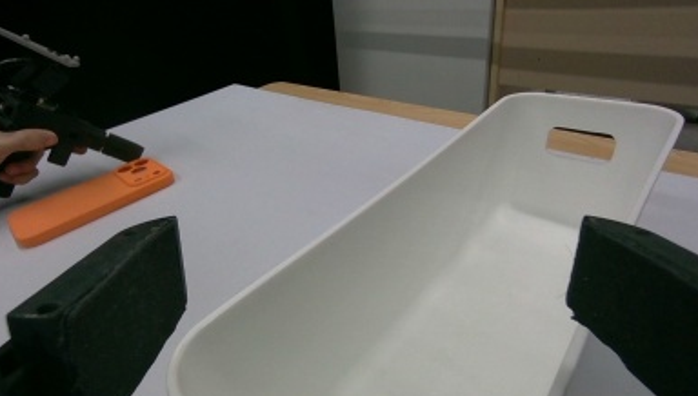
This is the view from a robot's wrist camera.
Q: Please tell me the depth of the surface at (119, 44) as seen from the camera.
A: 1.10 meters
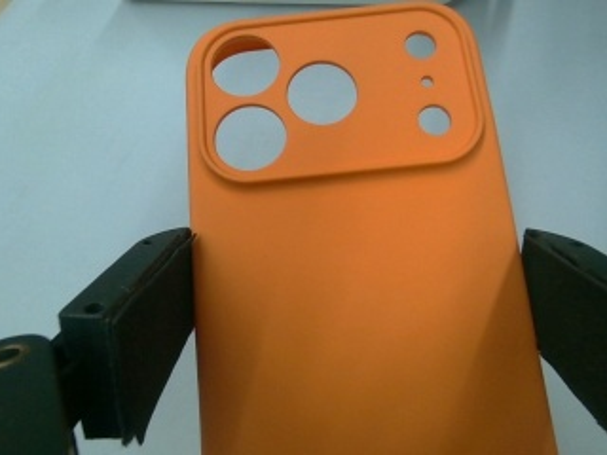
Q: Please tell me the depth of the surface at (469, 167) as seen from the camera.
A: 0.09 meters
